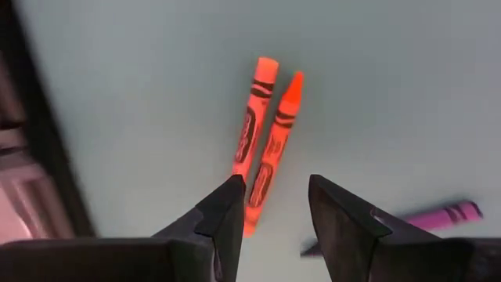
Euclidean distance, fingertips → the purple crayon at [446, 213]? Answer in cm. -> It measures 8.6 cm.
